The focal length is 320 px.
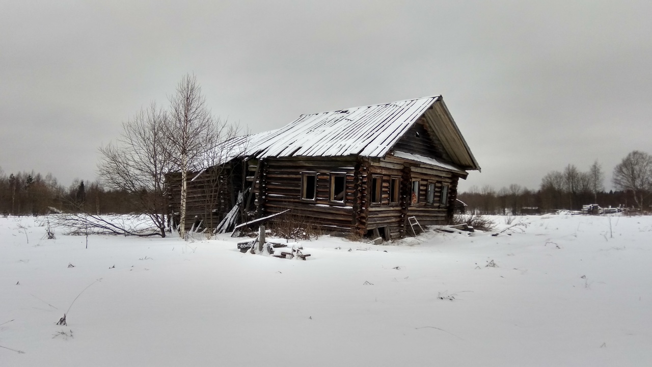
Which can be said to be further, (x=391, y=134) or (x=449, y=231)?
(x=449, y=231)

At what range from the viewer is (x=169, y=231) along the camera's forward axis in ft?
48.6

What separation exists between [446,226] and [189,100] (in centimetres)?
1343

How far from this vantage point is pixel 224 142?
48.8 ft

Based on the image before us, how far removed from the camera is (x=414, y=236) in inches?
599

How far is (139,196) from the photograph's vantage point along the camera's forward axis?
12680mm

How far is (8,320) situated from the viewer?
3.13 meters

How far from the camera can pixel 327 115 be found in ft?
61.9

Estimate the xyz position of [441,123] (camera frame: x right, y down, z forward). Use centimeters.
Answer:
(579, -299, 1619)

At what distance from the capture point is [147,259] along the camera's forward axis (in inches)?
240

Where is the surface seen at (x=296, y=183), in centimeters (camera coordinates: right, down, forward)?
(-129, -1, 1408)

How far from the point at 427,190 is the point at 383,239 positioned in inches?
187

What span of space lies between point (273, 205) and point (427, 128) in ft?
28.3

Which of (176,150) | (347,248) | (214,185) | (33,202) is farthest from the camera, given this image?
(33,202)

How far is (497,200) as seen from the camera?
5994 cm

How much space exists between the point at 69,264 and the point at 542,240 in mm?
12854

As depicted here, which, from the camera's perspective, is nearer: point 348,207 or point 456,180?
point 348,207

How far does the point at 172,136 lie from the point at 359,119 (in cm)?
875

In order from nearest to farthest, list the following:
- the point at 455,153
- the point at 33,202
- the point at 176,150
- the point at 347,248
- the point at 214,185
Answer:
the point at 347,248 < the point at 176,150 < the point at 214,185 < the point at 455,153 < the point at 33,202

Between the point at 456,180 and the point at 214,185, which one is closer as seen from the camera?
the point at 214,185

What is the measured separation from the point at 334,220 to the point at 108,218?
1153 centimetres

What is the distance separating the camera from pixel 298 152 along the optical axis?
13.5 metres

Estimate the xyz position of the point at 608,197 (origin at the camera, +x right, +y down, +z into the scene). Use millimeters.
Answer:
(50601, 2418, 58062)
